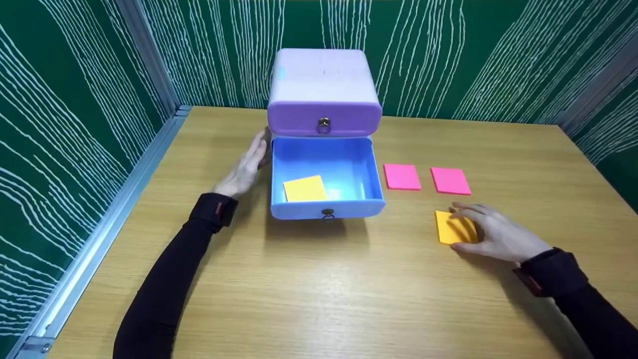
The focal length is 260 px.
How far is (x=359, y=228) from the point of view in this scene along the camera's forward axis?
0.543 metres

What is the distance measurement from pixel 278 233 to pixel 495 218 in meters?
0.397

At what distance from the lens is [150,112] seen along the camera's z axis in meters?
0.769

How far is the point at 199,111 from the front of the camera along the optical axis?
779 mm

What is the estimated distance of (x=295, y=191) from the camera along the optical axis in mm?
506

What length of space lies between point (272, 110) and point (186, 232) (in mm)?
249

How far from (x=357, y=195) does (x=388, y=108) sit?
425 mm

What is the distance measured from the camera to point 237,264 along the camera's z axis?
488 mm

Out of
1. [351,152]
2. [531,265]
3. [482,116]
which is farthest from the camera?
[482,116]

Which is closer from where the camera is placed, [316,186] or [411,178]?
[316,186]

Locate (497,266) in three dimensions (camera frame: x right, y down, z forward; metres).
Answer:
(0.358, 0.159, 0.492)

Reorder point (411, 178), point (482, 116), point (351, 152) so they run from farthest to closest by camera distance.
point (482, 116) > point (411, 178) > point (351, 152)

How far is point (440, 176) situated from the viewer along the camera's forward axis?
2.082ft

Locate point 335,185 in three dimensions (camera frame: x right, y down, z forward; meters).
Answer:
(0.058, 0.007, 0.521)

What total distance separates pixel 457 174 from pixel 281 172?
0.430 metres

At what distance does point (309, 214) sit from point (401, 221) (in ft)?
0.711

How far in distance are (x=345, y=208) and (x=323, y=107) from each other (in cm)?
18.0

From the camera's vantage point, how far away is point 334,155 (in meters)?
0.560

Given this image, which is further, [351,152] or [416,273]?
[351,152]

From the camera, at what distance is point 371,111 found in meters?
0.453

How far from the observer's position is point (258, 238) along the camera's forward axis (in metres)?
0.525

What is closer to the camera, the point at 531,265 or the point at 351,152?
the point at 531,265

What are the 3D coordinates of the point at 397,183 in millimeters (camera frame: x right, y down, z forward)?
(213, 4, 619)
